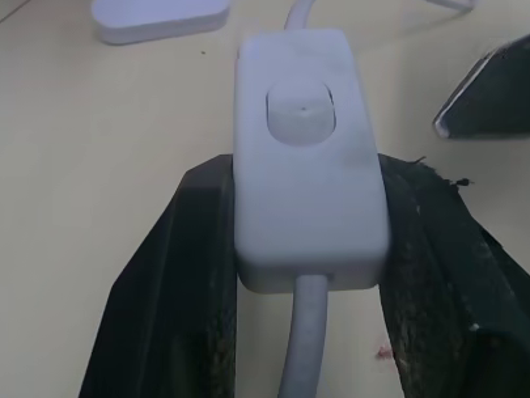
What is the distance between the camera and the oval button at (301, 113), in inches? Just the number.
3.4
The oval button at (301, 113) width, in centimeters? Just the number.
1.1
